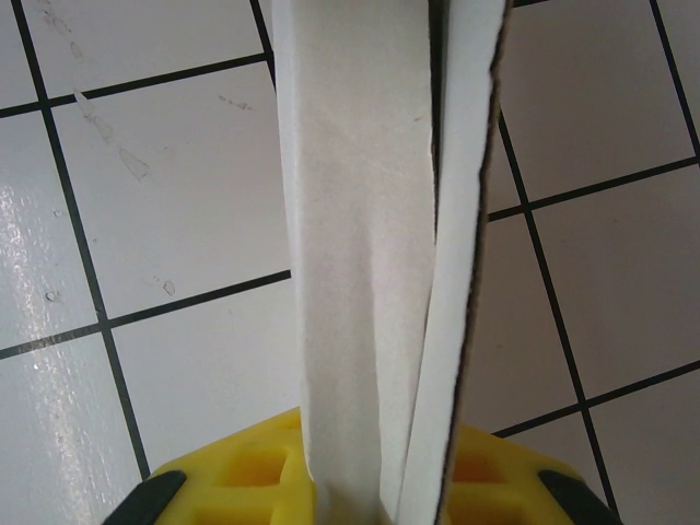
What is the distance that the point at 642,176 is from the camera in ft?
0.712

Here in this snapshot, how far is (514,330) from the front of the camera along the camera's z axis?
0.674 ft

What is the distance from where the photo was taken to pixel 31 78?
0.612ft

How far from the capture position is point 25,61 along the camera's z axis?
0.612 feet

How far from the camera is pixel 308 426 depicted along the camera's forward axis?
0.064 meters

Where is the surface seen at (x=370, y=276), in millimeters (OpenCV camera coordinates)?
(3, 1, 62)

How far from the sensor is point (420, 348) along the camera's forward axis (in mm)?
62

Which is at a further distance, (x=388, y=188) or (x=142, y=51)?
(x=142, y=51)

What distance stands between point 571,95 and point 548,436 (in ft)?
0.552

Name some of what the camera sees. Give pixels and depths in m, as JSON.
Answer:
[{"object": "table", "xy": [187, 176], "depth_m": 0.192}, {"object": "paper box", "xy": [350, 219], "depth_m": 0.062}]

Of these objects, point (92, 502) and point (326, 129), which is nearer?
point (326, 129)

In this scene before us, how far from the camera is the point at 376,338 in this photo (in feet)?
0.204

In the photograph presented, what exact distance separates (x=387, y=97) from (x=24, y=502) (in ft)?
0.719

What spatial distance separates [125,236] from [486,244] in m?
0.164

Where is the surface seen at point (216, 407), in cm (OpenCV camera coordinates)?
(-5.9, 6.1, 18.8)

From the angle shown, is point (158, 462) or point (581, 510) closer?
point (581, 510)

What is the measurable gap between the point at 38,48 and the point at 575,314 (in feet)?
0.900

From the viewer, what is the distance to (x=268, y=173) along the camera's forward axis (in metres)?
0.196
